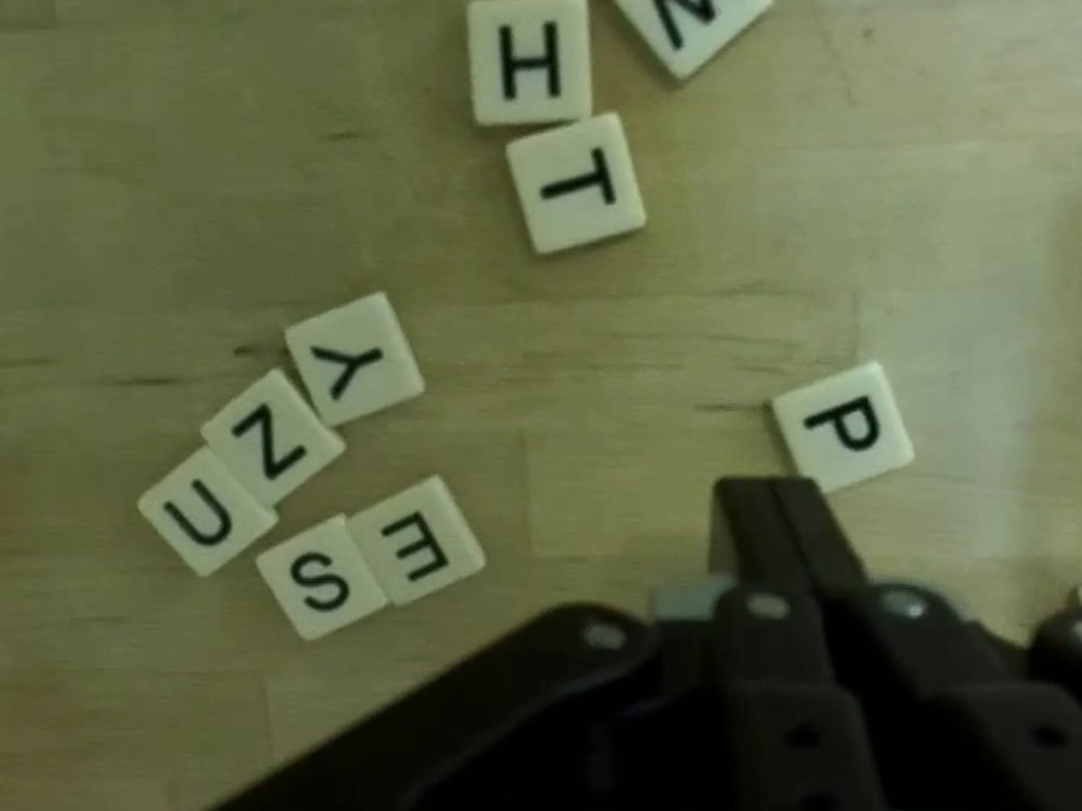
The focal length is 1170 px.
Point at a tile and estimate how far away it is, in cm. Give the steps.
Position in the image: (572, 161)
Edge pixels: (560, 128), (593, 241)
Apparent span = sqrt((593 - 560)^2 + (241 - 128)^2) = 118 px
Actual span: about 1.8 cm
Distance = focal length * actual span / apparent span = 1170 * 1.8 / 118 = 17.8 cm
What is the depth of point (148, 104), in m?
0.19
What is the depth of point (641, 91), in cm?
18.6
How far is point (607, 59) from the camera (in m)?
0.18
